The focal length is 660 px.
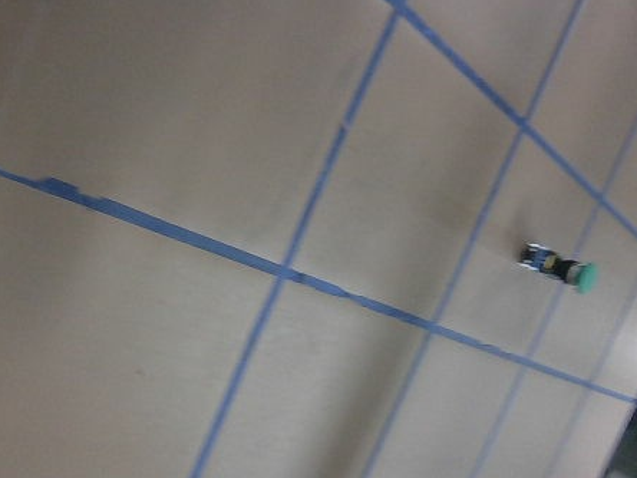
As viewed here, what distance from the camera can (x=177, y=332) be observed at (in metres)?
0.474

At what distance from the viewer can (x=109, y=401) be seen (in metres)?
0.457

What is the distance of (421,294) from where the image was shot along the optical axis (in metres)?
0.615

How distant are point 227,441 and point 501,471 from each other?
0.401 m

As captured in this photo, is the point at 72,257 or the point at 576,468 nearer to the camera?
the point at 72,257

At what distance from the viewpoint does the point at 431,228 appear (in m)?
0.599

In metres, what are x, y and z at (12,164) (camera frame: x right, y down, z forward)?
(-0.177, -0.043, 0.380)

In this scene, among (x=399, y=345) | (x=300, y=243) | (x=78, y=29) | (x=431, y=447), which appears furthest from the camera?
(x=431, y=447)

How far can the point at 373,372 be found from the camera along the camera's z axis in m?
0.606

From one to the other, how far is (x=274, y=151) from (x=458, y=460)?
43.2 centimetres

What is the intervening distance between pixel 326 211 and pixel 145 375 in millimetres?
185

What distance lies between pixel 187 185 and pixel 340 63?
0.148 m

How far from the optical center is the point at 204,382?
1.642 ft

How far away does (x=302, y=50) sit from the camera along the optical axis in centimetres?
47.2

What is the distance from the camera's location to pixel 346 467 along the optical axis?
24.46 inches

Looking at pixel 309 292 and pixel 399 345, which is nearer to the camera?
pixel 309 292

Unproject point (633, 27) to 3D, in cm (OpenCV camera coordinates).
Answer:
(31.6, -21.2, 68.6)

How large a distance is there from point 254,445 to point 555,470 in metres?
0.493

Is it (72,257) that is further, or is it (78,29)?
(72,257)

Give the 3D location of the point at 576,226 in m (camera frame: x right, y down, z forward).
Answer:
(0.278, -0.014, 0.728)

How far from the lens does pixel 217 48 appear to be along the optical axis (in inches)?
17.14

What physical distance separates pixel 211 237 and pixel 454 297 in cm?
27.6

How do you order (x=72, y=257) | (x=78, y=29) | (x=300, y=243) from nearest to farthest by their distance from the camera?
1. (x=78, y=29)
2. (x=72, y=257)
3. (x=300, y=243)
